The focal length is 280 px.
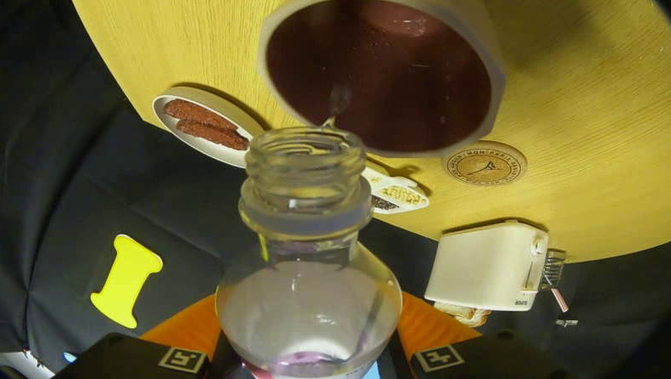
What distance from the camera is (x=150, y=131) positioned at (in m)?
0.683

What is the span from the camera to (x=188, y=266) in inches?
23.79

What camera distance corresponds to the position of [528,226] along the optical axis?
1.149 feet

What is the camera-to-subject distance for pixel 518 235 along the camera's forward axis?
0.347 metres

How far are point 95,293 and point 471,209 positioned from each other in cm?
97.1

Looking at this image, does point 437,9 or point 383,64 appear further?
point 383,64

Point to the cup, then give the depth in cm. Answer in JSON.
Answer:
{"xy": [382, 69], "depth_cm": 13.4}

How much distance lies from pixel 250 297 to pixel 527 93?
0.784ft

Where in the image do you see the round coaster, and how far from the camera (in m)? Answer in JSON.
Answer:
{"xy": [486, 164], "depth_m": 0.279}

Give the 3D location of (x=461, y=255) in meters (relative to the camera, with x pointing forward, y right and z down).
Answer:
(0.445, 0.224, 0.135)

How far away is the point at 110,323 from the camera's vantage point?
1.671 ft

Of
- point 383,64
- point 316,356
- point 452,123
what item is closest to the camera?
point 316,356

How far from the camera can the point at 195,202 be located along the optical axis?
650 mm

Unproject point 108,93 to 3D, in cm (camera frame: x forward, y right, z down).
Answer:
(59.9, -70.8, -33.7)

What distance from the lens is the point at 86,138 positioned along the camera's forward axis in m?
0.589

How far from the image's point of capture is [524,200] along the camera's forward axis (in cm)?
31.9

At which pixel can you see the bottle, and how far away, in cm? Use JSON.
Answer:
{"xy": [308, 280], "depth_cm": 8.6}

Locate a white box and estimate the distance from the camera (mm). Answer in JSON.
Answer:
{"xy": [489, 269], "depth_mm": 360}

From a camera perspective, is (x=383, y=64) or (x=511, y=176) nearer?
(x=383, y=64)

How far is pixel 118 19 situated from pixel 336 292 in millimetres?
384

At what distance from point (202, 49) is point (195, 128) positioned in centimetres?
20.7
